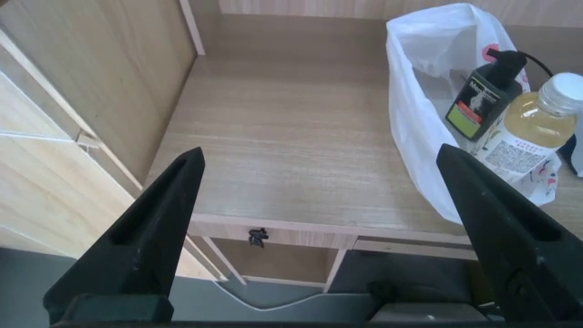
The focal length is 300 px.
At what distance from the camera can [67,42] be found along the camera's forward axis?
0.950ft

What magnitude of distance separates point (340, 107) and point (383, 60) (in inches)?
5.95

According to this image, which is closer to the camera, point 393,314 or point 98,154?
point 98,154

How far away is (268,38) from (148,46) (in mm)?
242

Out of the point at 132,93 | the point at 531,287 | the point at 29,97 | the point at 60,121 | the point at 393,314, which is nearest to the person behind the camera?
the point at 531,287

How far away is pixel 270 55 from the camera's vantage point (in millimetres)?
559

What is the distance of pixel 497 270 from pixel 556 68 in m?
0.653

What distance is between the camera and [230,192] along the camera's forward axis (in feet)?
1.332

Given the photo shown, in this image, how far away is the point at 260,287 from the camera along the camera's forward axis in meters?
0.995

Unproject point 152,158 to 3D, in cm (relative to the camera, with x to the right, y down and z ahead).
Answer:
(-21.3, -1.9, 45.6)

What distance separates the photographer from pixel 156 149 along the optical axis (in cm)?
46.5

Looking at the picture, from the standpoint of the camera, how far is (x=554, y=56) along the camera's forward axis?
1.846ft

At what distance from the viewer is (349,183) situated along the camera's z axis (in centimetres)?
41.4

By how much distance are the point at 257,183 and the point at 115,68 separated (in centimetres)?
22.4

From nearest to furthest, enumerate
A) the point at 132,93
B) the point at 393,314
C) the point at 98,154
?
1. the point at 98,154
2. the point at 132,93
3. the point at 393,314

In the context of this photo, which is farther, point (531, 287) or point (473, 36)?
point (473, 36)

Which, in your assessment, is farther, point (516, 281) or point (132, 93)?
point (132, 93)

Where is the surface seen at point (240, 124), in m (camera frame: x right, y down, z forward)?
(-0.081, -0.072, 0.470)

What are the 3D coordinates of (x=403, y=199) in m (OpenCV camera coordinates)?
(0.147, 0.040, 0.402)

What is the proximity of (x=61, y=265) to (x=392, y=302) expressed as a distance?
118.6 centimetres

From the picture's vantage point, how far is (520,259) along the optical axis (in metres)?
0.082

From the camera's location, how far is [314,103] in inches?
19.46

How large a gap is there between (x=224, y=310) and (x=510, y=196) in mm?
1015
